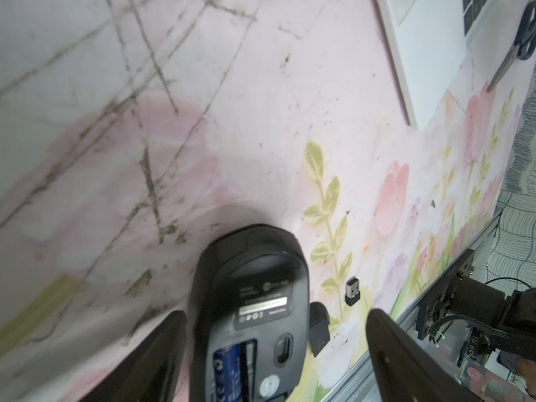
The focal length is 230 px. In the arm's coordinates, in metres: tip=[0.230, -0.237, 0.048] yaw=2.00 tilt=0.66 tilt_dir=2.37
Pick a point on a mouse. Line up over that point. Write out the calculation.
Mouse: at (254, 312)
Spot straight below the gripper: (269, 314)
Offset right in the picture ≈ -0.006 m
Offset up in the picture ≈ 0.003 m
Picture right, in the arm's axes = (cos(yaw), sin(yaw)) = (cos(2.00), sin(2.00)) = (-0.416, 0.909)
Picture up, in the arm's axes = (-sin(yaw), cos(yaw)) = (-0.909, -0.416)
Move = offset right × picture right + offset up × picture up = -0.006 × (-0.416, 0.909) + 0.003 × (-0.909, -0.416) = (0.000, -0.007) m
Target = tip + move = (0.230, -0.237) + (0.000, -0.007) = (0.230, -0.244) m
Length of the move = √(0.000² + (-0.007)²) = 0.007 m
Lined up before moving (within 0.02 m)? 0.007 < 0.02, so yes
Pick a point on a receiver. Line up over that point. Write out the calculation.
Receiver: at (352, 290)
Spot straight below the gripper: (269, 314)
Offset right in the picture ≈ 0.107 m
Offset up in the picture ≈ -0.052 m, after correcting for the viewing angle (in raw pixels, the point is above the landing spot)
Picture right, in the arm's axes = (cos(yaw), sin(yaw)) = (cos(2.00), sin(2.00)) = (-0.416, 0.909)
Picture up, in the arm's axes = (-sin(yaw), cos(yaw)) = (-0.909, -0.416)
Move = offset right × picture right + offset up × picture up = 0.107 × (-0.416, 0.909) + (-0.052) × (-0.909, -0.416) = (0.003, 0.119) m
Target = tip + move = (0.230, -0.237) + (0.003, 0.119) = (0.233, -0.118) m
Length of the move = √(0.003² + 0.119²) = 0.119 m
Lined up before moving (within 0.02 m)? 0.119 ≥ 0.02, so no
